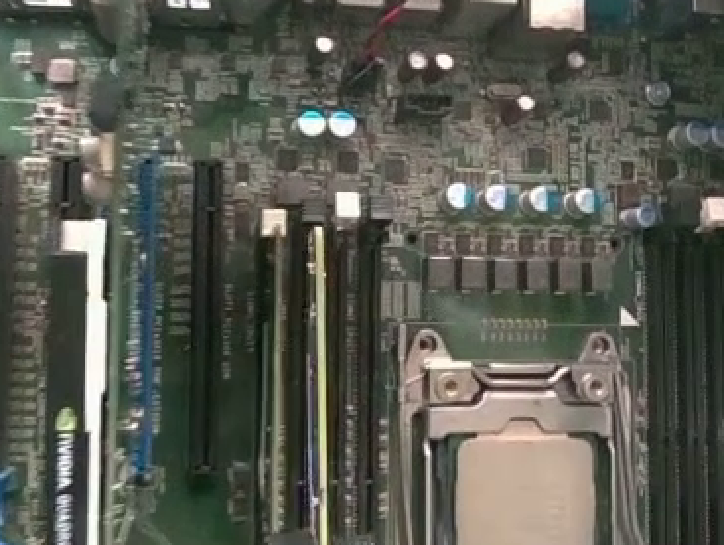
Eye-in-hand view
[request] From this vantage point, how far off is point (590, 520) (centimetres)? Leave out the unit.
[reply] 24.5
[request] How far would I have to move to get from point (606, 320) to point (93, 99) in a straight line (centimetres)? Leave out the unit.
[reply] 17.2
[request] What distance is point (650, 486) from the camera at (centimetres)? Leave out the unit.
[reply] 25.7
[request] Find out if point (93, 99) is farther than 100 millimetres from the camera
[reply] Yes
